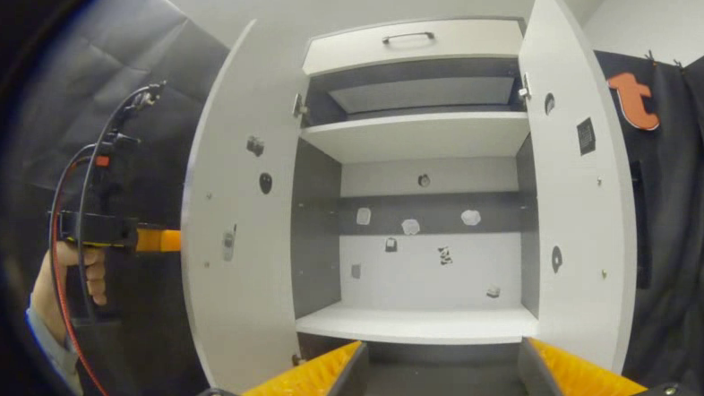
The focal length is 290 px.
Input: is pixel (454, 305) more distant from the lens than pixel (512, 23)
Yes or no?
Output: Yes
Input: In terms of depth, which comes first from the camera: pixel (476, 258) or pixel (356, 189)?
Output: Pixel (476, 258)
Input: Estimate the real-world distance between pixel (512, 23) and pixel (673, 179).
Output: 69 cm
